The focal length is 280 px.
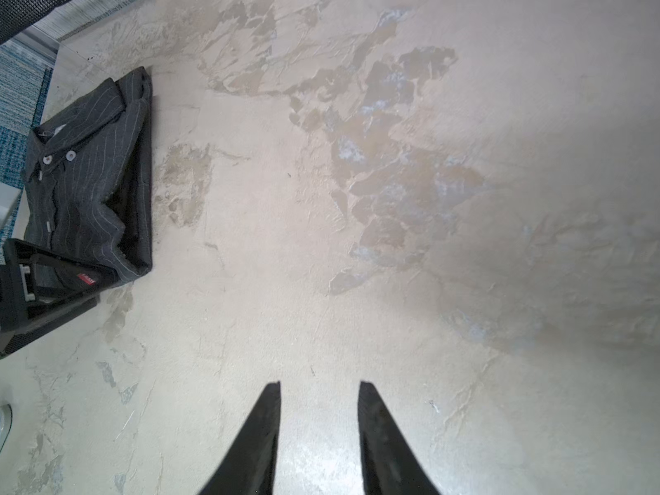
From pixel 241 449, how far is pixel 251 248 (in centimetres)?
17.6

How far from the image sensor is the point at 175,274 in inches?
10.31

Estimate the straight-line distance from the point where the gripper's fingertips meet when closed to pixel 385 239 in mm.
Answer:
115

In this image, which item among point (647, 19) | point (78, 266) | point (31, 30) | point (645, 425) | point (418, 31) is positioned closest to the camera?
point (645, 425)

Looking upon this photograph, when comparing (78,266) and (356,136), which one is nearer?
(356,136)

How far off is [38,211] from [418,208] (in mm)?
504

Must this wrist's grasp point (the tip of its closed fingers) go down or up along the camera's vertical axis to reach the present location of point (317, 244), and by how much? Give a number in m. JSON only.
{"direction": "up", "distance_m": 0.052}

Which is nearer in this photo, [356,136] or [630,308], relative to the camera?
[630,308]

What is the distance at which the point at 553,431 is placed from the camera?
0.463 ft

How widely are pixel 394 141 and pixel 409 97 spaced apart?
0.100ft

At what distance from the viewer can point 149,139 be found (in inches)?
12.23

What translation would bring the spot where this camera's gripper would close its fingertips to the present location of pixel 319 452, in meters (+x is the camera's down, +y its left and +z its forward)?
(0.076, 0.003, 0.089)

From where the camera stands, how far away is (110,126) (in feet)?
1.078

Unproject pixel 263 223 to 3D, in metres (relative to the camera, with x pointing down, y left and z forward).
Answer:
(-0.019, 0.055, 0.229)

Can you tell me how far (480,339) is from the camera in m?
0.158

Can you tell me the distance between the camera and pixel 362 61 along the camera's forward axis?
0.704 feet

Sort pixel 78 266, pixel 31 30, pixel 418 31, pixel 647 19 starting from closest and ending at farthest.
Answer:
pixel 647 19 < pixel 418 31 < pixel 78 266 < pixel 31 30

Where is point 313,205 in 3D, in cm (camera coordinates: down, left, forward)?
(-3.0, 1.3, 21.2)

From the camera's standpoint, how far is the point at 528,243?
15.6cm

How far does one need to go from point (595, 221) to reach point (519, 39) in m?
0.111

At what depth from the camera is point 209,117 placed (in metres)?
0.276

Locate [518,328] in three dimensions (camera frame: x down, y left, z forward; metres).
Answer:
(0.040, -0.100, 0.152)

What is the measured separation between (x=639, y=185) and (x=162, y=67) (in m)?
0.433

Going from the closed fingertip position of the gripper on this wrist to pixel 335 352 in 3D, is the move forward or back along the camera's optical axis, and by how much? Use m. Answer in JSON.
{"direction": "forward", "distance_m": 0.095}

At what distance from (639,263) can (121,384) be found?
397 mm

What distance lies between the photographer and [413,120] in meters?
0.192

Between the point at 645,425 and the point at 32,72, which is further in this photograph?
the point at 32,72
